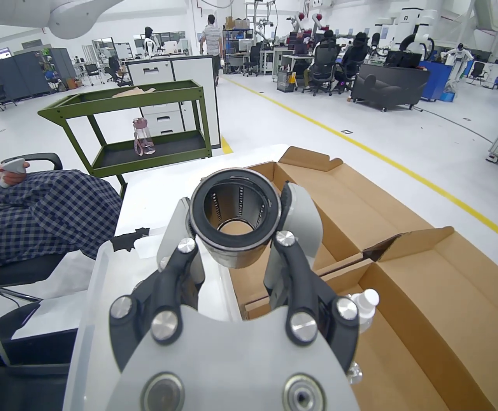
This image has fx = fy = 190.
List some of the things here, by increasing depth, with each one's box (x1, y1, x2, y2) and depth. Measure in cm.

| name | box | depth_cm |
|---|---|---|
| green utility cart | [39, 80, 212, 197] | 107.9 |
| clear plastic bottle | [133, 118, 156, 156] | 112.2 |
| white cabinet | [172, 56, 220, 146] | 166.7 |
| black office chair | [310, 46, 337, 97] | 367.0 |
| black office chair | [334, 60, 363, 95] | 369.7 |
| brown cardboard box | [66, 78, 77, 90] | 481.1 |
| black office chair | [85, 63, 105, 86] | 499.7 |
| brown cardboard box | [225, 16, 235, 30] | 522.6 |
| black office chair | [243, 42, 261, 76] | 565.2 |

